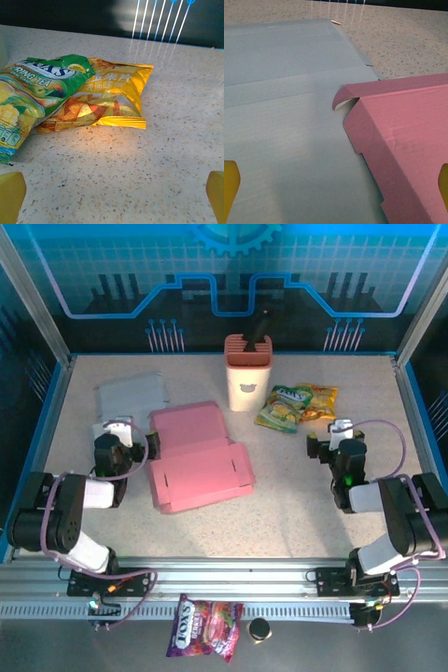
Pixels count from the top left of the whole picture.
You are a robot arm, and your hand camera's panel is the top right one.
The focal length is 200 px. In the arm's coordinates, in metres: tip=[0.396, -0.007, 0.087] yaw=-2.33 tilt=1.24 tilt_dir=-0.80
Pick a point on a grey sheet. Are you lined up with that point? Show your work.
Grey sheet: at (264, 121)
Where the gripper would land if lowered vertically: (328, 209)
Error right in the image: about -0.058 m
Error up in the image: about 0.065 m
Image right, in the arm's axes = (cos(yaw), sin(yaw)) = (cos(-2.33), sin(-2.33)) = (-0.688, -0.725)
Image up, in the arm's axes = (-sin(yaw), cos(yaw)) = (0.725, -0.688)
Move = error right * image right + error up * image up = -0.058 * (-0.688, -0.725) + 0.065 * (0.725, -0.688) = (0.087, -0.003) m
Target = tip + move = (0.396, -0.007) + (0.087, -0.003) = (0.483, -0.010) m
Length of the move = sqrt(0.087^2 + (-0.003)^2) = 0.087 m
Lined up (within 0.02 m)? 0.087 >= 0.02, so no
